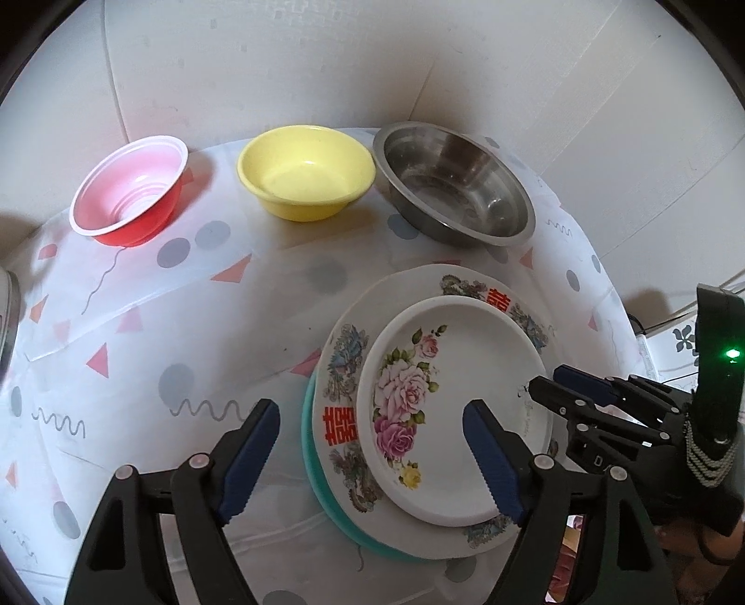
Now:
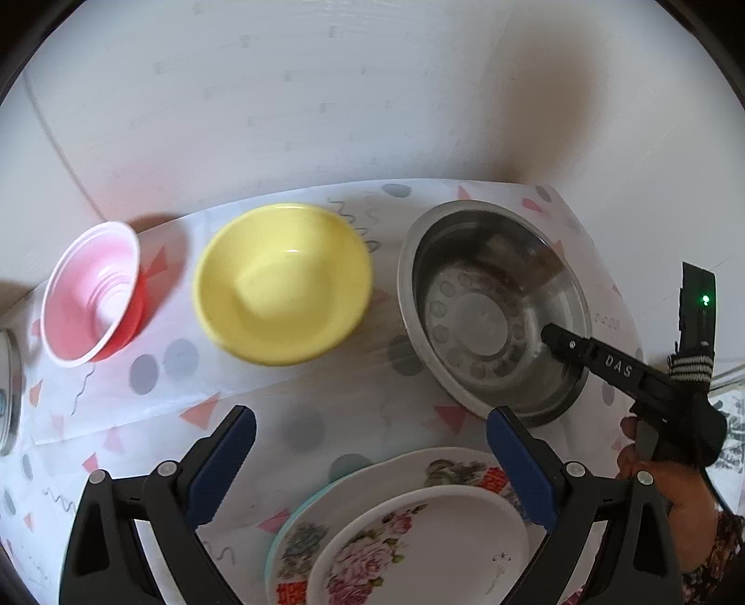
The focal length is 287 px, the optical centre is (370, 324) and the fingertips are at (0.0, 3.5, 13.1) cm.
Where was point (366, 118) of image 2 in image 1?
[352, 80]
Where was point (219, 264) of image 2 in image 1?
[253, 161]
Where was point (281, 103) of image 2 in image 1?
[294, 63]
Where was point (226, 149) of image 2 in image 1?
[247, 94]
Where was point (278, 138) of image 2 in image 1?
[286, 90]
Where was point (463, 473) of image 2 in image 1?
[470, 292]
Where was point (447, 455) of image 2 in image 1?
[453, 272]
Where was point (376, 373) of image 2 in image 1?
[380, 236]
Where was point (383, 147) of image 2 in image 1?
[363, 104]
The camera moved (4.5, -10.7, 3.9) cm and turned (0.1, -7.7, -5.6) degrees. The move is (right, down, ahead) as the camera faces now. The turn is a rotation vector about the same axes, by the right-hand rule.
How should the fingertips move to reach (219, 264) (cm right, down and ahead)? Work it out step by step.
Match in image 1: (253, 161)
Lens distortion: too large to triangulate
Depth ~ 17.5 cm
Right of the camera ~ -10.4 cm
Down from the camera ~ -4.1 cm
Offset = (right, down, depth) - fingertips = (-10.4, -4.1, 17.5) - (0.0, 3.5, 13.1) = (-10.4, -7.6, 4.4) cm
If I closed now, would that point be between the fingertips? no
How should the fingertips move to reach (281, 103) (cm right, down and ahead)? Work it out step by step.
Match in image 1: (294, 63)
Lens distortion: large, but it has little effect on this depth
Corrected for the turn = (294, 63) rotated by (-0.1, 7.7, 5.6) degrees = (359, 65)
Parallax in x = 359 - 281 = 78 px
Pixels from centre = 359 - 370 = -11 px
Depth = (focal length * move right - pixels from centre * move ahead) / parallax = (287 * 4.5 - (-11) * 3.9) / 78 = (1291.5 - (-42.9)) / 78 = 1334.4 / 78 = 17.1 cm
Right of the camera ~ -7.2 cm
Down from the camera ~ -17.8 cm
Offset = (right, down, depth) - fingertips = (-7.2, -17.8, 17.1) - (0.0, 3.5, 13.1) = (-7.2, -21.3, 4.0) cm
If I closed now, would that point be between the fingertips? no
